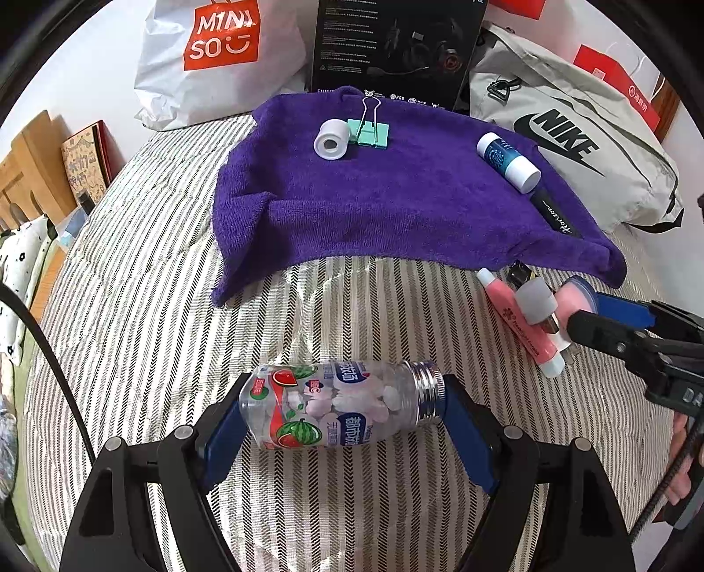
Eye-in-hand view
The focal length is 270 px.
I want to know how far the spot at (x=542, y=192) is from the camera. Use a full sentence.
Along the camera's viewing axis, the spot at (x=542, y=192) is 21.6cm out.

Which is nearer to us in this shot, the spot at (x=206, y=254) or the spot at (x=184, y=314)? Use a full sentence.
Between the spot at (x=206, y=254) and the spot at (x=184, y=314), the one closer to the camera is the spot at (x=184, y=314).

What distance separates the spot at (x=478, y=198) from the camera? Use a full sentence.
Measured from the camera, the spot at (x=478, y=198) is 21.2cm away.

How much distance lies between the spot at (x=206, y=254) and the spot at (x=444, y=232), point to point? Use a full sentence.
The segment joining the spot at (x=206, y=254) and the spot at (x=444, y=232) has a length of 15.3cm.

